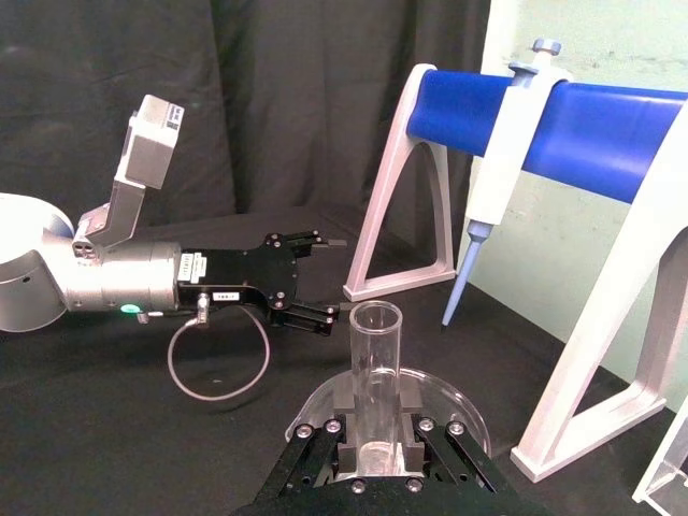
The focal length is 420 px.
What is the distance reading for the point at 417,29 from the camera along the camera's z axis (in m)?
0.75

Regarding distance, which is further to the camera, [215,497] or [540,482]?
[540,482]

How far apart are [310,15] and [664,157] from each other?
61.1 cm

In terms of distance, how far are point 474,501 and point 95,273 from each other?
12.18 inches

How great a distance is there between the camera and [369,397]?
14.2 cm

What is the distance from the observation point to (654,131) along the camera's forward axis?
259mm

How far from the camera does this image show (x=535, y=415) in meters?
0.32

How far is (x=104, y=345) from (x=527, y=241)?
74.5 centimetres

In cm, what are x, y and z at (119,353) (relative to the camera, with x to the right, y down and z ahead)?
(-22.8, 9.6, 43.0)

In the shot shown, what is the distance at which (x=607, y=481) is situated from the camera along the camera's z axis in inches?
12.64

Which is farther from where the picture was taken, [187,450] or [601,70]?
[601,70]

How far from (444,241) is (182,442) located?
0.39m

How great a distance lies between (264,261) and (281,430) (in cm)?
14.3

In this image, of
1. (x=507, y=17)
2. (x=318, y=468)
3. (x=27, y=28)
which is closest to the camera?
(x=318, y=468)

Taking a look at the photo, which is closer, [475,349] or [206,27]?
[475,349]

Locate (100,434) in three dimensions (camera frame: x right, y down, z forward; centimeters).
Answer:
(-19.8, 14.3, 34.2)

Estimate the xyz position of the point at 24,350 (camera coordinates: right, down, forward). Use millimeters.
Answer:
(-325, 94, 427)

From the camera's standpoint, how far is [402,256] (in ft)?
2.17

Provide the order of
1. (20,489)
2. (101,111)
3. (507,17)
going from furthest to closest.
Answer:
(507,17), (101,111), (20,489)

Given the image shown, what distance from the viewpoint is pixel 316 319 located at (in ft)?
1.15

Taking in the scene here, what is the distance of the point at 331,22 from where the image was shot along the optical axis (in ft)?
2.31

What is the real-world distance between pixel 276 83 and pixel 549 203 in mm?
536

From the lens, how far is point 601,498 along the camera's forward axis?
31.0 cm
